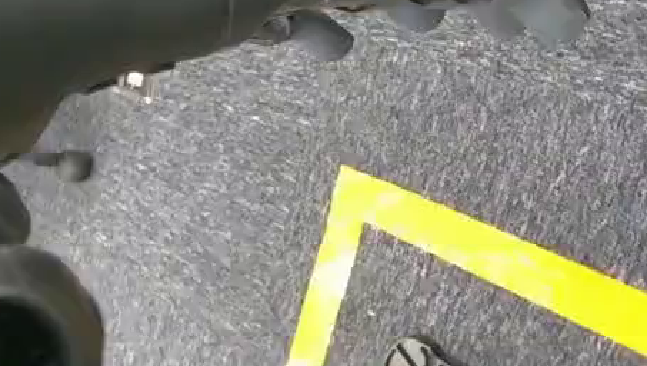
How far off is the spot at (356, 350) from whoever took this picture?
A) 81in
B) 49in
C) 29in
C

Compute the depth of the spot at (157, 228) in camera coordinates.
A) 39in
B) 26in
A

So how far away from us is the spot at (516, 69) in this picture?
A) 24in
B) 46in
C) 87in
A

The spot at (157, 228) and the spot at (516, 69): distance?
A) 42in
B) 24in
B

Which one is closer to the lens, the spot at (494, 232) or the spot at (207, 280), in this image?
A) the spot at (207, 280)
B) the spot at (494, 232)
B

What's the distance from my viewpoint to the spot at (113, 236)?
A) 28in
B) 42in
B

